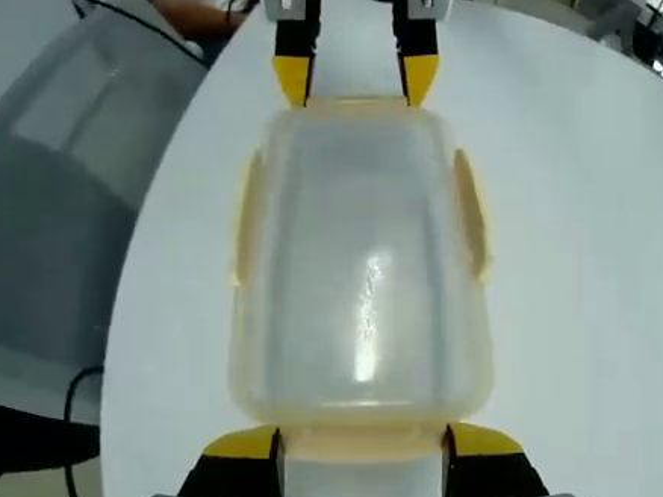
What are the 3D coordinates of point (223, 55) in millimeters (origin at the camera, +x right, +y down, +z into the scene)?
(-153, -267, 366)

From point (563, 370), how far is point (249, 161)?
296 mm

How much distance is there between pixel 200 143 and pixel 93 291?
0.558 feet

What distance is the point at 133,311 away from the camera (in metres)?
0.213

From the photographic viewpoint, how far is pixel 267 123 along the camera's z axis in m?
0.285

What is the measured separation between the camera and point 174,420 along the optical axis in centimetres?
17.6

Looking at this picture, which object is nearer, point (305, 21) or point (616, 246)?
point (305, 21)

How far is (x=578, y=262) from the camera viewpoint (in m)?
0.202

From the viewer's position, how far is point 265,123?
28.5 cm

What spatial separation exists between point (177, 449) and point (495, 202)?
298mm

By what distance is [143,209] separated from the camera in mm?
255

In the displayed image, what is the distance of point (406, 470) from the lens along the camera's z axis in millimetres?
153

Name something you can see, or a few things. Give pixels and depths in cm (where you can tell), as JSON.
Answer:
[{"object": "chair", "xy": [14, 228]}, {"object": "container", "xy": [356, 273], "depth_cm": 17.6}]

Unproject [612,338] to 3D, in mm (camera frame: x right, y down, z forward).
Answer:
(217, 66, 171)

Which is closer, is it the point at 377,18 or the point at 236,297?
the point at 236,297

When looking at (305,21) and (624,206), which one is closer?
(305,21)

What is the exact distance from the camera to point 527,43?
0.370 metres

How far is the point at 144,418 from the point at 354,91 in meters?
0.340
